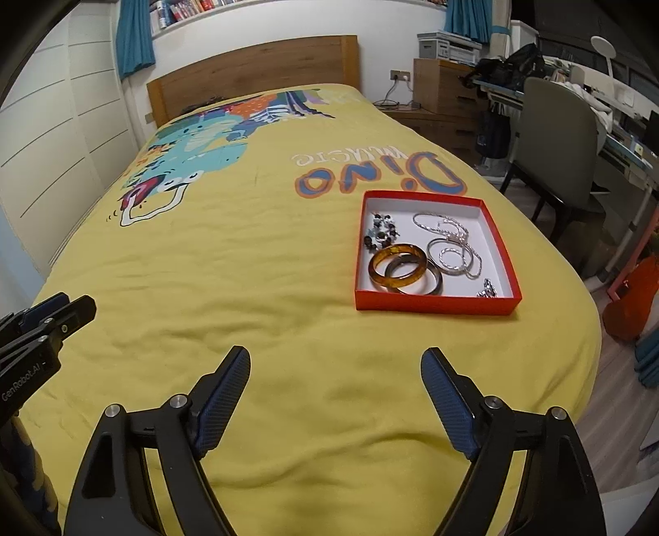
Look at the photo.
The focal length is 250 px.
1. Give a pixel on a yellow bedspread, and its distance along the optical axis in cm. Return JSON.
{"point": [255, 289], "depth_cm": 32}
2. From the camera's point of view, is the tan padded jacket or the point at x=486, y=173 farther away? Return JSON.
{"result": null}
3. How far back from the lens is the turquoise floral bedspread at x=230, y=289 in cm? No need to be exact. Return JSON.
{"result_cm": null}
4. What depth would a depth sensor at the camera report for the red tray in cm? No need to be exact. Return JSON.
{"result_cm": 27}
